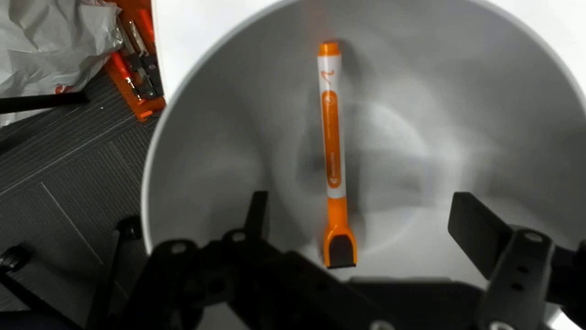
distance camera to the grey bowl seen at (215, 151):
14 centimetres
sensor-to-surface at (52, 76) distance:
74 centimetres
the orange-and-white marker seen at (333, 142)–the grey bowl seen at (215, 151) distance:
6 centimetres
